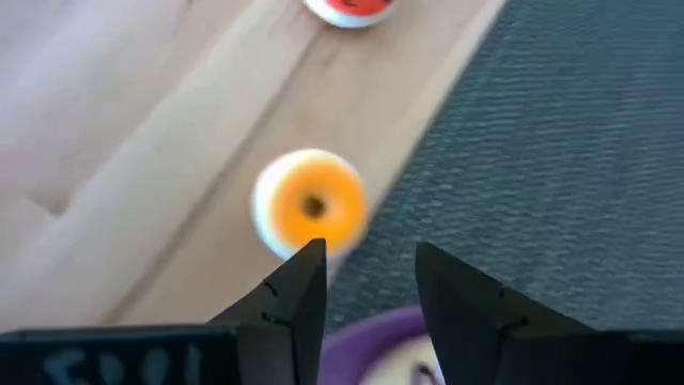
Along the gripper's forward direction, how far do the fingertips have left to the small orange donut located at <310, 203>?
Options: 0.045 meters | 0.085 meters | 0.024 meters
0.045 meters
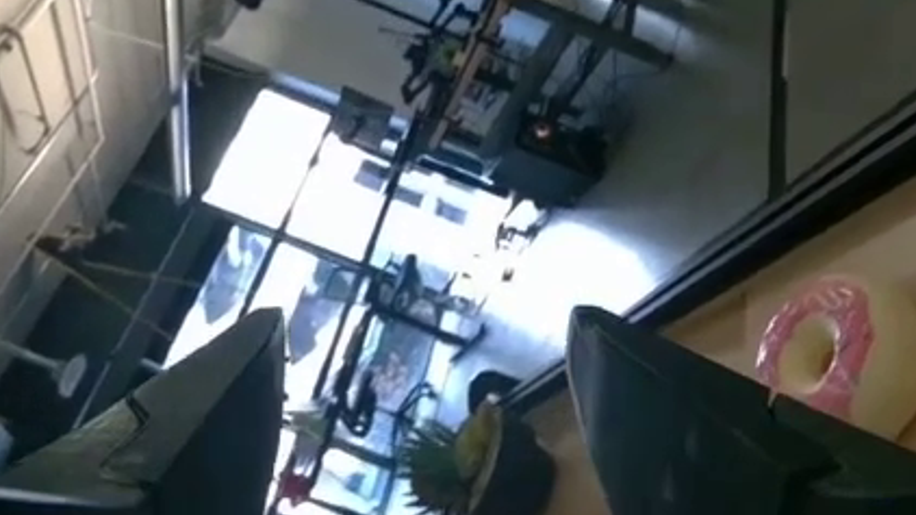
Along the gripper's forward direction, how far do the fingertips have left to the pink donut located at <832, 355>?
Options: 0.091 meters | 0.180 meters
0.180 meters
